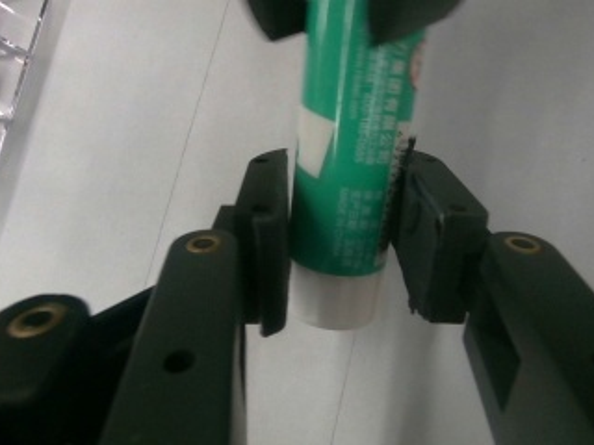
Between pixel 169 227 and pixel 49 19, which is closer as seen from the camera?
pixel 169 227

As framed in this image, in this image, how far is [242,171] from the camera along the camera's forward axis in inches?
6.34

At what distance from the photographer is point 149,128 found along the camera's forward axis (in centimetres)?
18.7

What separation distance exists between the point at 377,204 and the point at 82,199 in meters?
0.166

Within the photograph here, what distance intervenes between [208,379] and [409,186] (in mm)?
54

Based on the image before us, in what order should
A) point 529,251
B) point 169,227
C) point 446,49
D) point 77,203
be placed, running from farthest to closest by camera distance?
point 77,203
point 169,227
point 446,49
point 529,251

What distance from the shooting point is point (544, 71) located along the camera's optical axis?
122 mm

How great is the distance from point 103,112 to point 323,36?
0.168 meters

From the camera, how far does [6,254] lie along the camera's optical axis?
21.0 cm

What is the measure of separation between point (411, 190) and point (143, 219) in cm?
13.3

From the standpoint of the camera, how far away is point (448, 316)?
7.0cm

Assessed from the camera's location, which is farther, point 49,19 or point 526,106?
point 49,19

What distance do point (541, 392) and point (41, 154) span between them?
242 millimetres

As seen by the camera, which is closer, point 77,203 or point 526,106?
point 526,106

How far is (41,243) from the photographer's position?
0.658 feet

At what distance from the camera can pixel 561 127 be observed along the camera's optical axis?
11.7 centimetres

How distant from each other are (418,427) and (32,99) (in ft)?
0.831

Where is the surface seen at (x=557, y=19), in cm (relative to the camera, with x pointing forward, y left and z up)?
(12.4, -8.3, 6.5)

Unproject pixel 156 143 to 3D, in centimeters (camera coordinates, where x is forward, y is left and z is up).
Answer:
(18.3, 6.3, 3.6)

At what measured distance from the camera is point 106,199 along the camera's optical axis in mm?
189

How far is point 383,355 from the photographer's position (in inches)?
4.88

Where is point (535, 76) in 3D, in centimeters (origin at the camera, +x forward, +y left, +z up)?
(12.3, -7.5, 4.6)

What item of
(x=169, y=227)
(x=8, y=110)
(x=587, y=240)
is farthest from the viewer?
(x=8, y=110)
